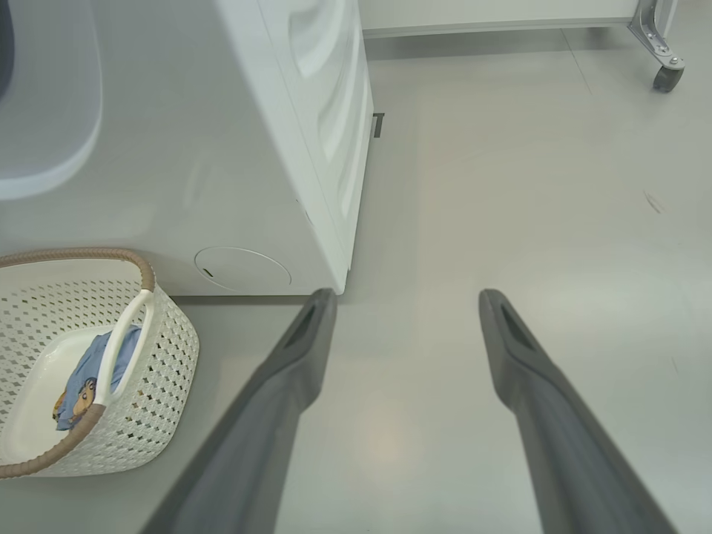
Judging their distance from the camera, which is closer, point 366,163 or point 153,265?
point 153,265

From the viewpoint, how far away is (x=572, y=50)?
0.867 metres

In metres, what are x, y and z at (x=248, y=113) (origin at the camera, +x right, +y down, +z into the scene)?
(-0.082, -0.116, 0.292)

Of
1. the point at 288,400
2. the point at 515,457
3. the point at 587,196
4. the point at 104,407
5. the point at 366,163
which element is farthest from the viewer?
the point at 366,163

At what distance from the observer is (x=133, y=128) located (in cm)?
31.0

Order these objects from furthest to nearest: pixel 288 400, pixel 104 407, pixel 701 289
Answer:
pixel 701 289 > pixel 104 407 > pixel 288 400

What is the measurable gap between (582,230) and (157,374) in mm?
606

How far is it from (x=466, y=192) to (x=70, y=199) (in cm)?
53.7

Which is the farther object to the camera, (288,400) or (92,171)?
(92,171)

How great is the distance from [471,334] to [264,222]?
0.291 m

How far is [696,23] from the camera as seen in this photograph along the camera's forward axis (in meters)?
0.869

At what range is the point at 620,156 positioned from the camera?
614mm

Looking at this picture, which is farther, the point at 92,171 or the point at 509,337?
the point at 92,171

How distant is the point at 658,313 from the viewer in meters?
0.430

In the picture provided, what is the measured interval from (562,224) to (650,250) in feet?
0.424

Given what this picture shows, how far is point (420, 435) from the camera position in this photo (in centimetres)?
39.8

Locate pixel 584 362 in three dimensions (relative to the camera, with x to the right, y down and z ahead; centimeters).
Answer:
(28.2, 11.7, 41.3)

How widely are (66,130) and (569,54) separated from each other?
1011 millimetres

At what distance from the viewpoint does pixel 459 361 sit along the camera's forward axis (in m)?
0.445

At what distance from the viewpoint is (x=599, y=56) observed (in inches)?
32.67

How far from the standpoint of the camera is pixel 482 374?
0.428 metres

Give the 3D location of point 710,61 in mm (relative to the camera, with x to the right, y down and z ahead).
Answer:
(811, -477, 752)

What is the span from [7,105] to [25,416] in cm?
40.9
